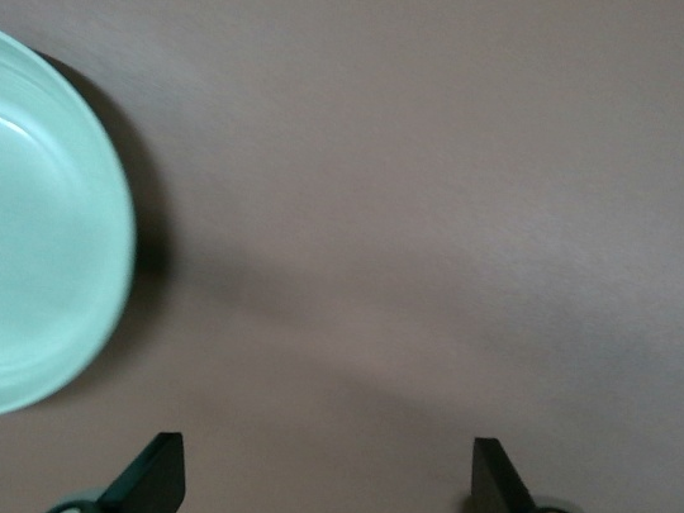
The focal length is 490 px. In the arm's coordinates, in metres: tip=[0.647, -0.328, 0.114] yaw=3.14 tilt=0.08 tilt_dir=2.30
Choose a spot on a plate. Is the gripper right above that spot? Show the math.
Plate: at (27, 236)
Spot straight below the gripper: (331, 359)
Offset right in the picture ≈ -0.157 m
Offset up in the picture ≈ 0.074 m
Picture right, in the arm's axes = (cos(yaw), sin(yaw)) = (cos(3.14), sin(3.14)) = (-1.000, 0.002)
Picture up, in the arm's axes = (-sin(yaw), cos(yaw)) = (-0.002, -1.000)
Move = offset right * picture right + offset up * picture up = -0.157 * (-1.000, 0.002) + 0.074 * (-0.002, -1.000) = (0.157, -0.074) m
Target = tip + move = (0.647, -0.328) + (0.157, -0.074) = (0.804, -0.402) m
Length of the move = sqrt(0.157^2 + (-0.074)^2) = 0.174 m
Lined up (within 0.02 m)? 0.174 >= 0.02, so no
